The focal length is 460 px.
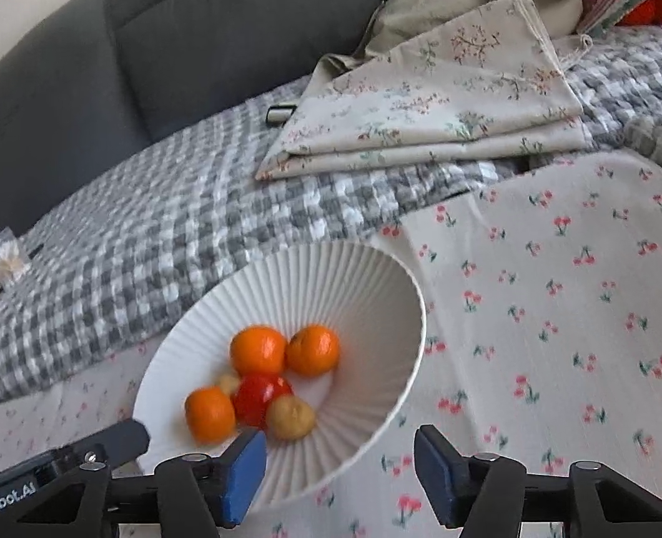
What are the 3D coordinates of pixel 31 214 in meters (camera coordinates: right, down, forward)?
(-0.684, -0.145, 0.908)

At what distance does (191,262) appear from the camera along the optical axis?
42.8 cm

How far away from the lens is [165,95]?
826mm

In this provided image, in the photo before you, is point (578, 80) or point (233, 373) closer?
point (233, 373)

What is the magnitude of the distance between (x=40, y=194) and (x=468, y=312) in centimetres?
97.2

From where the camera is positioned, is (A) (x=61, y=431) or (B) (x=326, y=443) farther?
(A) (x=61, y=431)

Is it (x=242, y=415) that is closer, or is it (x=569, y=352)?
(x=569, y=352)

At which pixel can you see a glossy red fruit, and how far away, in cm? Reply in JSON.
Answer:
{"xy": [262, 397], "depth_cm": 27.4}

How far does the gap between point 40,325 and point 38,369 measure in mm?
51

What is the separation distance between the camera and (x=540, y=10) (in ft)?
1.369

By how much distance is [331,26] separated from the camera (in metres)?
0.729

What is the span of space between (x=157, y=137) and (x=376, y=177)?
639 millimetres

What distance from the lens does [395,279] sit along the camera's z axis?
0.294 metres

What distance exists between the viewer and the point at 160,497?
7.4 centimetres

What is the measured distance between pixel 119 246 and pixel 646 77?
576 millimetres

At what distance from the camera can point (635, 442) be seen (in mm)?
182

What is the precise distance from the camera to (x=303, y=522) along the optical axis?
0.232 meters

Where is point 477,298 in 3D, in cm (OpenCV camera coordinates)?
(9.8, 1.9, 30.2)
